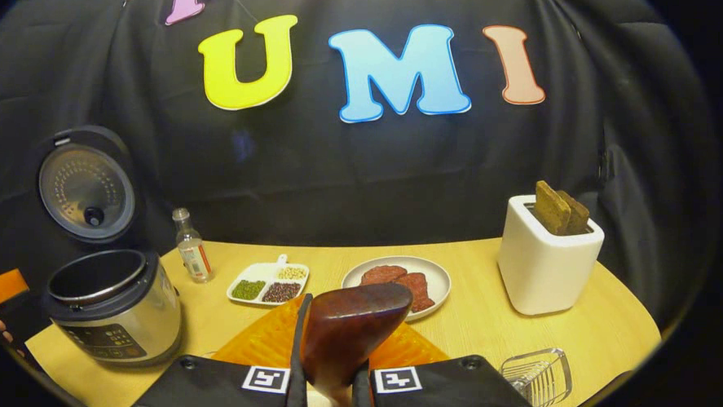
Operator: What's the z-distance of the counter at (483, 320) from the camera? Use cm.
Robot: From the viewpoint of this photo, the counter at (483, 320) is 37.3 cm away.
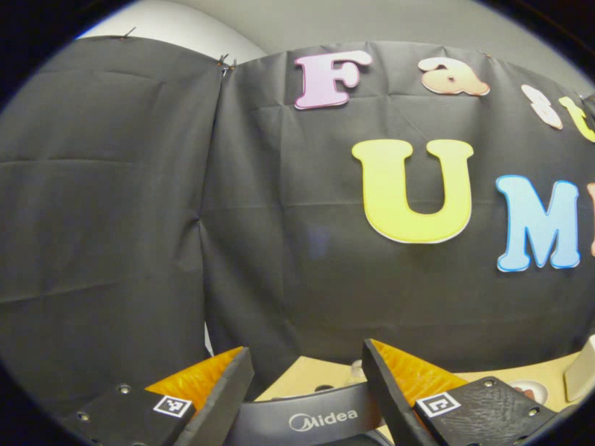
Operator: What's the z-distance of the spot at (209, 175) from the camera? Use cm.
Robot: From the viewpoint of this photo, the spot at (209, 175) is 78.0 cm away.
